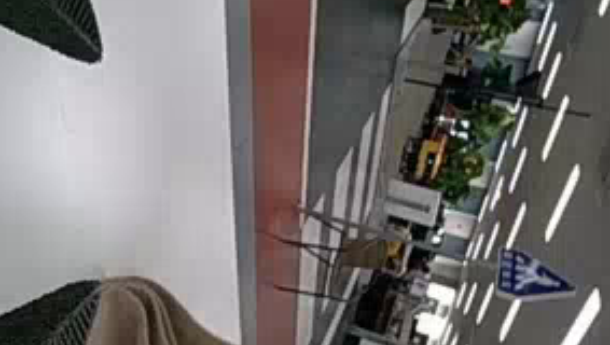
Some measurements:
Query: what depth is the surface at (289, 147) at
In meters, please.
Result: I'd say 3.258 m.
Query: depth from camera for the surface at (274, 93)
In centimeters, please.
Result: 275.4 cm, roughly.
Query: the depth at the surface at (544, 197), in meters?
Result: 7.665 m or so.
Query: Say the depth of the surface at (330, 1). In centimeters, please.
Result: It's 332.6 cm away.
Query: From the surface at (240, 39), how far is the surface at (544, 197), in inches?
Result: About 273.6 in, straight-line.
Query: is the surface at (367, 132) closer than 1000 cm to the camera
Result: yes
